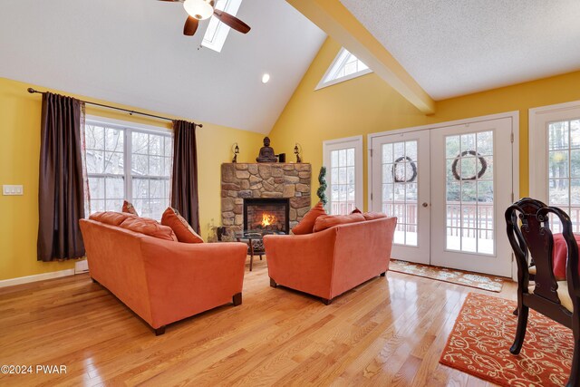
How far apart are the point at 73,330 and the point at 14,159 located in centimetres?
249

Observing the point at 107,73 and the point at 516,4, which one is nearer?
the point at 516,4

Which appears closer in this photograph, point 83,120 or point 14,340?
point 14,340

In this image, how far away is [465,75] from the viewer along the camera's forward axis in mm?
3207

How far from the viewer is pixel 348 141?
4984mm

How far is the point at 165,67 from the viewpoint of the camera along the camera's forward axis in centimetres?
406

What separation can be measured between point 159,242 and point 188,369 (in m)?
0.90

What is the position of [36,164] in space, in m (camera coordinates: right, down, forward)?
(-3.28, -0.38, 3.43)

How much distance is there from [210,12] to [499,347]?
370cm

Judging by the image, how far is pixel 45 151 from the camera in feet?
11.1

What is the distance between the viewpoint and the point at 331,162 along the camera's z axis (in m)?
5.26

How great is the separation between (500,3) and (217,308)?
11.6 ft

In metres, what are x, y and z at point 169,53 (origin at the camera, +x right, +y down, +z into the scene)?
(-1.78, -2.08, 3.93)

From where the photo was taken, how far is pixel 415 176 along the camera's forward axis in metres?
4.25

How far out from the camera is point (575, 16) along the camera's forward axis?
7.07 feet

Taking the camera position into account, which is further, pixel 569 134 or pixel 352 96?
pixel 352 96

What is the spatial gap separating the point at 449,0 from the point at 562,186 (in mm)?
2711

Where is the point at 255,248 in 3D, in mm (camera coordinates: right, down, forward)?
(-652, 1033, 4953)

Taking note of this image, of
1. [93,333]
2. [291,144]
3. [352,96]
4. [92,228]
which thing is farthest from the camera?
[291,144]

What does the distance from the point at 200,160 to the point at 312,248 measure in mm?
3325

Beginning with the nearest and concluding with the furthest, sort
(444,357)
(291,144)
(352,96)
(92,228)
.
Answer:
(444,357) → (92,228) → (352,96) → (291,144)

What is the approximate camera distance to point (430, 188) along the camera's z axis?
4.11 metres

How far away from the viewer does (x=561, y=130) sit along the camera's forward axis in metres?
3.18
